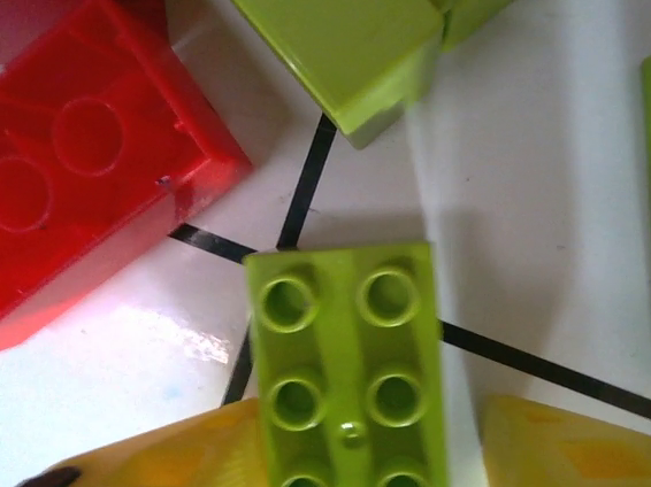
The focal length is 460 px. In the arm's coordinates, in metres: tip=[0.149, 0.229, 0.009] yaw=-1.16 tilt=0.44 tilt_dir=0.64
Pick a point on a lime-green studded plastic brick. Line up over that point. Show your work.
Lime-green studded plastic brick: at (345, 386)
Spot straight below the gripper: (377, 420)
Gap right in the image ≈ -0.004 m
Gap up in the image ≈ 0.011 m
Image right, in the arm's axes = (cos(yaw), sin(yaw)) = (cos(-1.16), sin(-1.16)) = (0.399, -0.917)
Image up, in the arm's axes = (-sin(yaw), cos(yaw)) = (0.917, 0.399)
Move = gap right × image right + gap up × image up = -0.004 × (0.399, -0.917) + 0.011 × (0.917, 0.399) = (0.008, 0.008) m
New position = tip + move = (0.149, 0.229) + (0.008, 0.008) = (0.157, 0.237) m
Length of the move = √(0.008² + 0.008²) = 0.011 m
Already lined up (within 0.02 m)? 0.011 < 0.02, so yes
